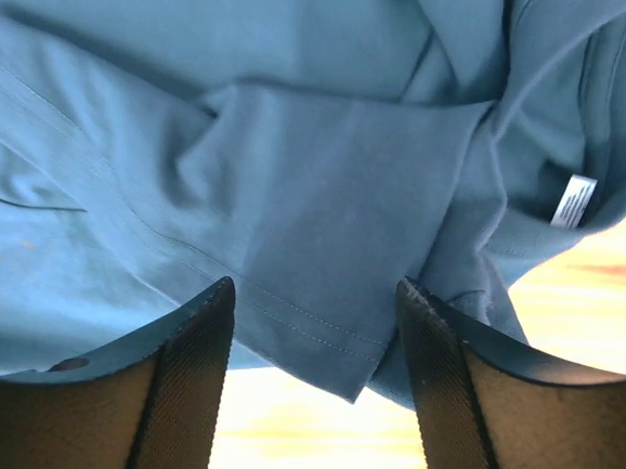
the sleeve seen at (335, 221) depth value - 16.5cm
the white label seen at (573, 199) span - 2.2cm
